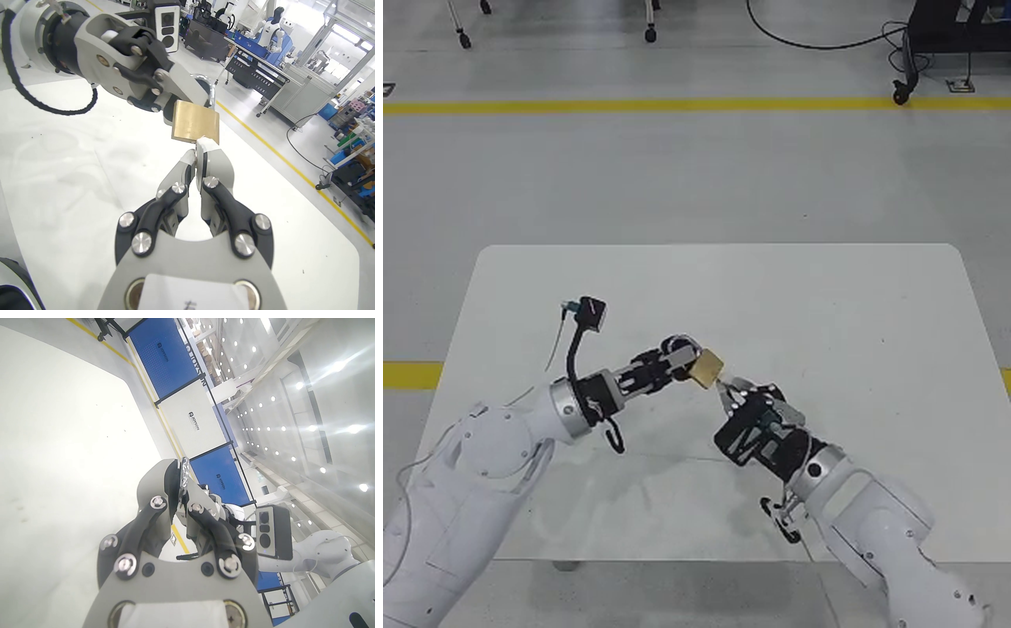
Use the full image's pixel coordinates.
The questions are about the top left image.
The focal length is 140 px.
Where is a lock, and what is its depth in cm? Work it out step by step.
Location: (195, 121)
Edges: (173, 120), (219, 124)
Span in the image = sqrt((219 - 173)^2 + (124 - 120)^2) = 46 px
Real span ≈ 4.5 cm
Distance = focal length * real span / span in the image = 140 * 4.5 / 46 = 13.7 cm
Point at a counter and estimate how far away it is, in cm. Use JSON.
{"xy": [73, 146], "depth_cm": 28.5}
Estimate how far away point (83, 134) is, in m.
0.313
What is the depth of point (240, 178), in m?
0.396
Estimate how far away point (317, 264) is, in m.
0.300
